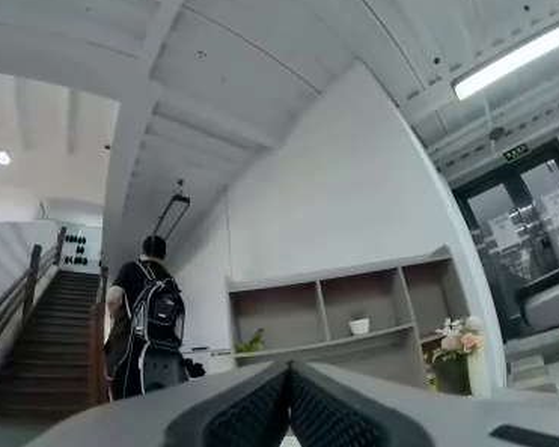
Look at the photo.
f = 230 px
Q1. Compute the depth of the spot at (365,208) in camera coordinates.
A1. approximately 50.6 inches

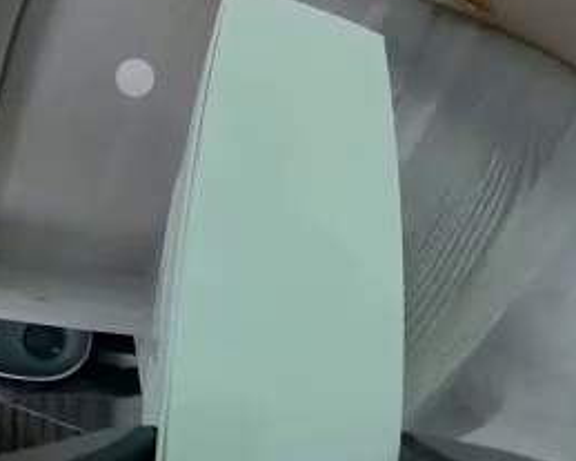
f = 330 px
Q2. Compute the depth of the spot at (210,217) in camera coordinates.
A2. approximately 2.8 inches

